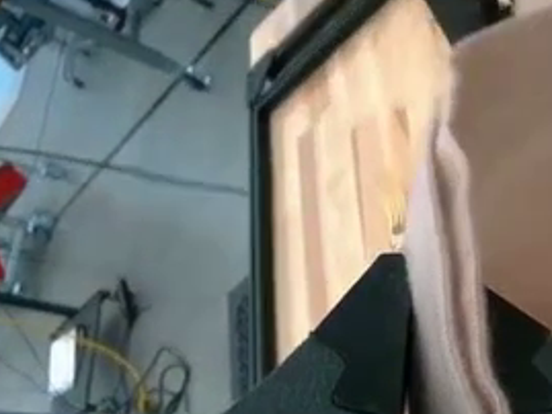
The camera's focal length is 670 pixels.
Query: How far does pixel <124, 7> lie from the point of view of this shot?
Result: roughly 3.91 m
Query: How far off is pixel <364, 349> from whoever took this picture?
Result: roughly 0.07 m
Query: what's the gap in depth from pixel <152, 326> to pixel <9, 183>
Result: roughly 1.74 m
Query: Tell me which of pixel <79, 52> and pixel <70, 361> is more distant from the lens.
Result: pixel <79, 52>
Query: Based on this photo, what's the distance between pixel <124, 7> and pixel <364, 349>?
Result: roughly 4.11 m
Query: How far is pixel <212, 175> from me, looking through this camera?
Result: roughly 2.90 m
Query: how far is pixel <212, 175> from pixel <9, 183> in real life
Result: roughly 2.28 m
